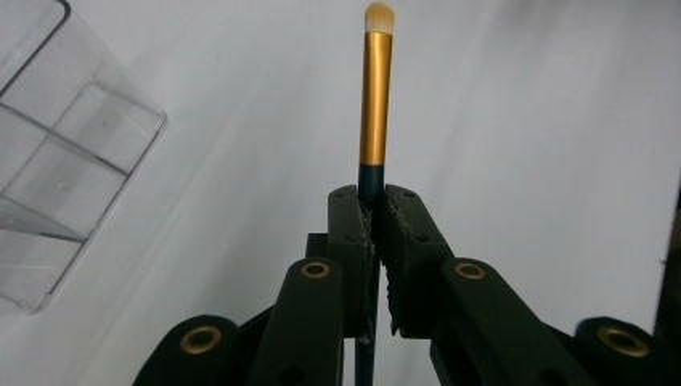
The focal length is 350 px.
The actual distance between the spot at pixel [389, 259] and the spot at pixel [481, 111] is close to 6.9 inches.
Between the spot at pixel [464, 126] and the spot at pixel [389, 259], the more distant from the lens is the spot at pixel [464, 126].
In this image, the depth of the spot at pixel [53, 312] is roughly 7.2 inches.
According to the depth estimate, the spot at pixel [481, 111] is 8.9 inches from the camera.
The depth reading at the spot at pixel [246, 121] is 8.4 inches.
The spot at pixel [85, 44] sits 5.6 inches from the camera.
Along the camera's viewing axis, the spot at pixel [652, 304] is 7.9 inches out.
